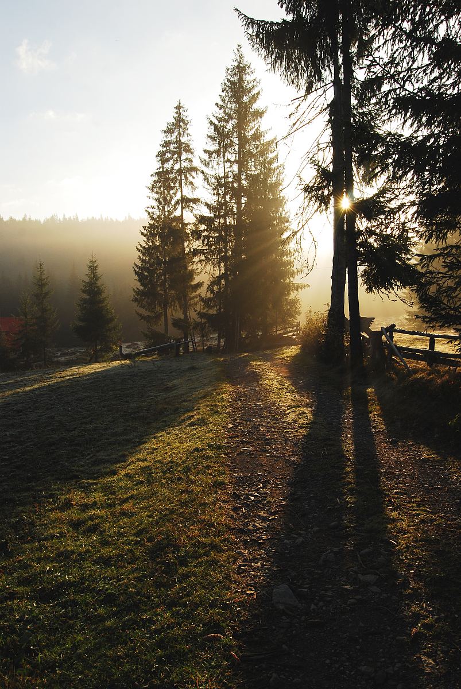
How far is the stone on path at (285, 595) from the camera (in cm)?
400.4
